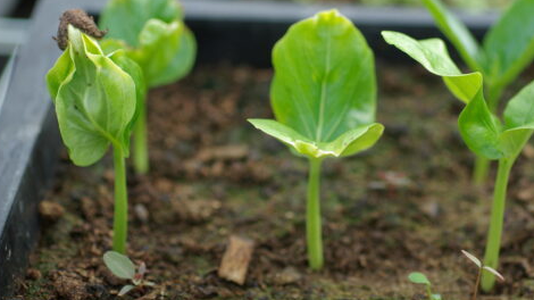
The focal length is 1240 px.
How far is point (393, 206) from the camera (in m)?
0.307
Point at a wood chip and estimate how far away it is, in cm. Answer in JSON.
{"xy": [236, 259], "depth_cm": 28.2}
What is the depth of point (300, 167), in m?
0.320
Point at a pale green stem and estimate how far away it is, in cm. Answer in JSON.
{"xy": [495, 223], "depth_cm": 26.7}
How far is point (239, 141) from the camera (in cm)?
33.2
